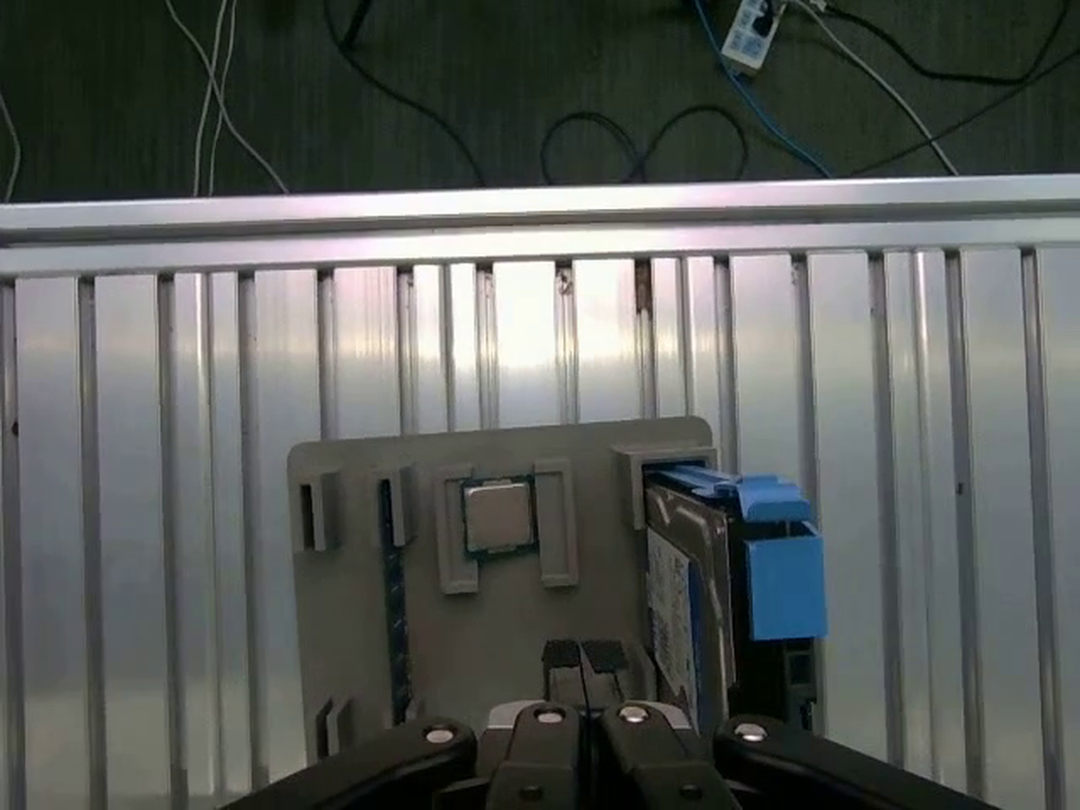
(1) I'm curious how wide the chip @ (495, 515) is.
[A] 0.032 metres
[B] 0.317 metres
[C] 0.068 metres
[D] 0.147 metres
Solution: [A] 0.032 metres
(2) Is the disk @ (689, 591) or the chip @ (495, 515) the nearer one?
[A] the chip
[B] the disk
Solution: [B] the disk
